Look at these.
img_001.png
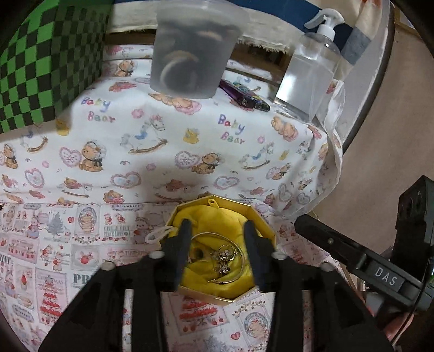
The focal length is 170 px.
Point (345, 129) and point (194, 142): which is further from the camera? Point (345, 129) is further.
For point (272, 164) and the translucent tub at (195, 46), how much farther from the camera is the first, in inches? I'd say 4 inches.
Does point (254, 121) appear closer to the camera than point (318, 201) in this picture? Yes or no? Yes
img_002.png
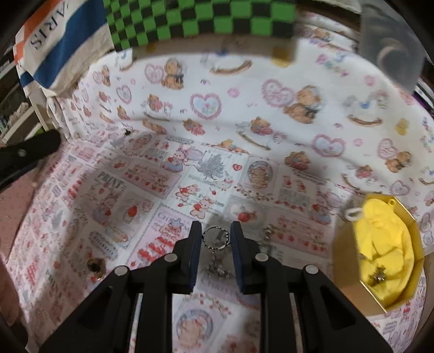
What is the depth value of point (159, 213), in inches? Its depth is about 6 inches.
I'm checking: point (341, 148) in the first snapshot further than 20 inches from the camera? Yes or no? No
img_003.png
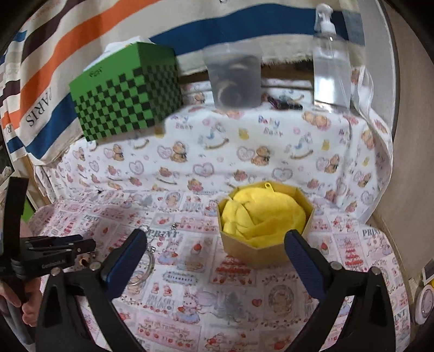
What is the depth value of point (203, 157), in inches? Point (203, 157) sits about 10 inches away.
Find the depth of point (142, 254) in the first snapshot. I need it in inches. Close to 6 inches.
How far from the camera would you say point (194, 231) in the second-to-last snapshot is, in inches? Approximately 4 inches.
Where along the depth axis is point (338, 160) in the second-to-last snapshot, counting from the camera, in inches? The camera is 6 inches from point (338, 160) in the second-to-last snapshot.
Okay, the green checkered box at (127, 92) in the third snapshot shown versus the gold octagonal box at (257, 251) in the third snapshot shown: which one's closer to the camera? The gold octagonal box is closer.
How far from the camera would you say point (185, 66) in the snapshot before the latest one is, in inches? The depth is 5 inches.
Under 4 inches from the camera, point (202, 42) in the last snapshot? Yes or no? No
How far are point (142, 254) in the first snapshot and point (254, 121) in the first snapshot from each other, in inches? The distance is about 8 inches.
